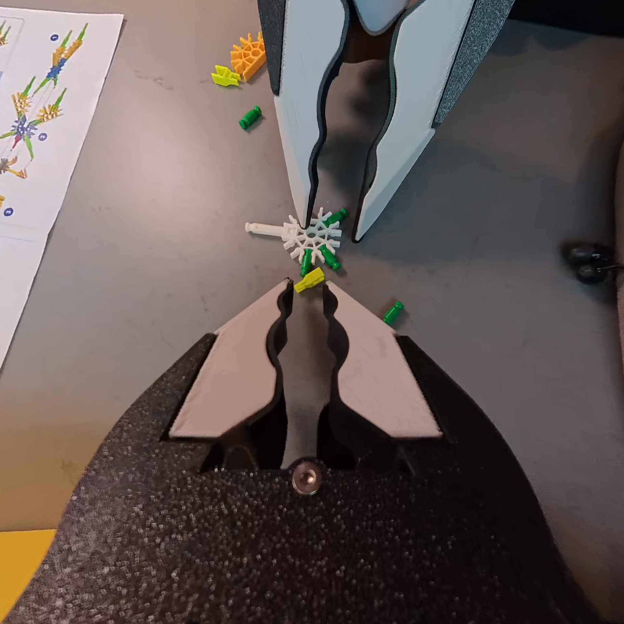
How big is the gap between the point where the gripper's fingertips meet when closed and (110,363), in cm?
13.6

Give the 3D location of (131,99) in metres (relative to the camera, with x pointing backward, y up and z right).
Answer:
(-0.197, 0.160, -0.136)

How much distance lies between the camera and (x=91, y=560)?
0.141 feet

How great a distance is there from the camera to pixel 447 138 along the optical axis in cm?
17.8

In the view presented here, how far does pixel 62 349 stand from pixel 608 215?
1.161ft

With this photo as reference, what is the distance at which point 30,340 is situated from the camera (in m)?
0.169

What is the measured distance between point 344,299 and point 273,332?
38mm

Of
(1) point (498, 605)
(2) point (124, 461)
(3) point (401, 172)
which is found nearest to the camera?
(1) point (498, 605)

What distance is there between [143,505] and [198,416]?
0.020 meters

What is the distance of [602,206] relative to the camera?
6.46 inches

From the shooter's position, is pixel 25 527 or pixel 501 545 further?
pixel 25 527

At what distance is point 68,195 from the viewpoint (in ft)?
0.610

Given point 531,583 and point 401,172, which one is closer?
point 531,583

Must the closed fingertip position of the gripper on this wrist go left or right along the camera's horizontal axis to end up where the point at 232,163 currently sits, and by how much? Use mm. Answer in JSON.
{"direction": "left", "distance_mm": 56}

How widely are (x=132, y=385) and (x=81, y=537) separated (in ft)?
0.438

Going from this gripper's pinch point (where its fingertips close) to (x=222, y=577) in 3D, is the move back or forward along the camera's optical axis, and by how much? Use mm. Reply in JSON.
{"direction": "back", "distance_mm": 113}

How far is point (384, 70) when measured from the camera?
0.624 ft

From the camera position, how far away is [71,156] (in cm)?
19.1

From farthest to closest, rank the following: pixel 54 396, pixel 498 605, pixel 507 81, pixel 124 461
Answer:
1. pixel 507 81
2. pixel 54 396
3. pixel 124 461
4. pixel 498 605

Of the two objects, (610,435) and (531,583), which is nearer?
(531,583)

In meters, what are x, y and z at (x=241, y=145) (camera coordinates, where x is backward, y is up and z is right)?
(-0.186, 0.118, -0.050)

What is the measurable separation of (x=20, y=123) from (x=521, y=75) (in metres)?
0.367

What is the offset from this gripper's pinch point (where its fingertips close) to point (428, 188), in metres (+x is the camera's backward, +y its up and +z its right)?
(-0.021, 0.067, 0.077)

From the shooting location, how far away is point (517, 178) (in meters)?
0.171

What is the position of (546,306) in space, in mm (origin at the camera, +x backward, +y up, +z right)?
(-156, 3, 140)

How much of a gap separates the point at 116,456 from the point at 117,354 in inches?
5.19

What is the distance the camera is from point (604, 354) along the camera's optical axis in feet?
0.491
